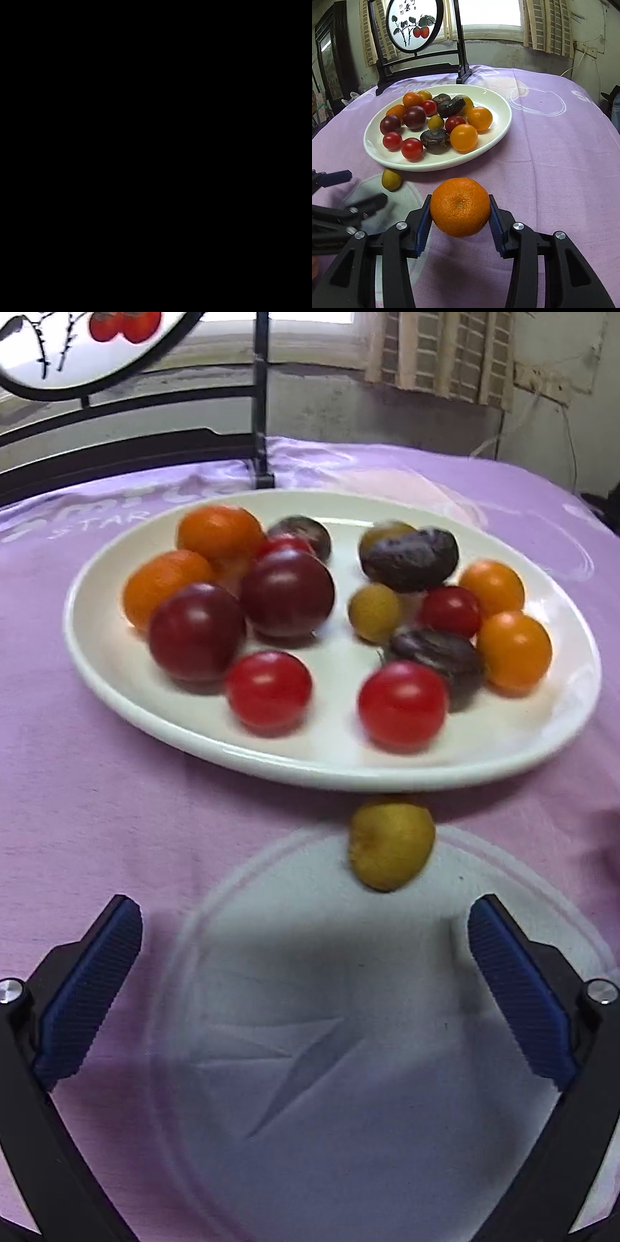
Find which of the orange mandarin at pixel column 459, row 207 and the white oval plate at pixel column 497, row 140 lies farther from the camera. Answer in JSON.
=> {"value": "white oval plate"}
I'm checking: the purple tablecloth at pixel column 566, row 165 further than 400 mm from the camera? Answer in JSON.
=> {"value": false}
How far do you reckon the white oval plate at pixel column 497, row 140 is from the purple tablecloth at pixel column 566, row 165, in millimeters? Answer in JSON.
=> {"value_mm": 110}
Let me know the depth of the surface at column 400, row 142. In millimeters, please. Answer in JSON.
=> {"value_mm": 205}
Camera-to-surface at column 486, row 210 range, in millimeters? Answer in JSON.
=> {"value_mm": 96}
how far apart the orange mandarin at pixel column 459, row 207 and the surface at column 405, row 223
In millimeters, please. Answer in JSON.
=> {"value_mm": 37}
Check: the surface at column 513, row 188 nearer than 80 mm to camera? Answer in JSON.
=> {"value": false}
